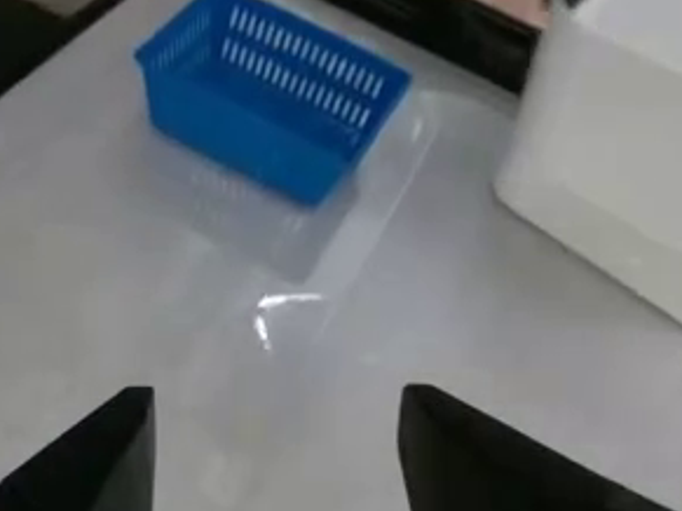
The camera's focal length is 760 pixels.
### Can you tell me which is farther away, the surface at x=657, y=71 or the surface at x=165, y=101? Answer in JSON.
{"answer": "surface at x=165, y=101"}

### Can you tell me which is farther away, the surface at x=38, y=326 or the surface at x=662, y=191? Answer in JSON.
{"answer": "surface at x=662, y=191"}

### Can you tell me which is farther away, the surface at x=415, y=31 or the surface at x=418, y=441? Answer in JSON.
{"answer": "surface at x=415, y=31"}

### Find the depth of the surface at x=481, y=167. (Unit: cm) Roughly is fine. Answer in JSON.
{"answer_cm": 58}

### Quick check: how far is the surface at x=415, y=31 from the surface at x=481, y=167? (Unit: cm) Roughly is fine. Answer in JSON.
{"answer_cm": 15}

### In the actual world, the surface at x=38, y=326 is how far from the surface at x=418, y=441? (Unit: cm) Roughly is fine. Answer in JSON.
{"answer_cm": 33}

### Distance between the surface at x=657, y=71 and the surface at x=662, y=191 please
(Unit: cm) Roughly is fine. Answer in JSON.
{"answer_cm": 8}

